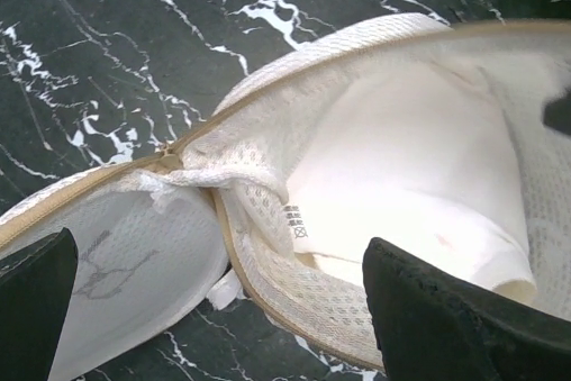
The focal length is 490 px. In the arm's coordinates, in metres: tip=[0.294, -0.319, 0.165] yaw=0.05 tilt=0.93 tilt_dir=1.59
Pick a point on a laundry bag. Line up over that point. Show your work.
Laundry bag: pixel (379, 137)
Going straight down, the gripper lands at: (212, 229)
Error right in the image ≈ 0.069 m
Error up in the image ≈ 0.042 m
Image right, in the arm's axes = (cos(yaw), sin(yaw)) = (cos(0.05), sin(0.05)) = (0.999, 0.050)
Image up, in the arm's axes = (-sin(yaw), cos(yaw)) = (-0.050, 0.999)
Move = error right · image right + error up · image up = 0.069 · (0.999, 0.050) + 0.042 · (-0.050, 0.999) = (0.067, 0.045) m
Target = tip + move = (0.294, -0.319) + (0.067, 0.045) = (0.361, -0.274) m
Distance to move = √(0.067² + 0.045²) = 0.081 m
Already lined up (within 0.02 m)? 0.081 ≥ 0.02, so no
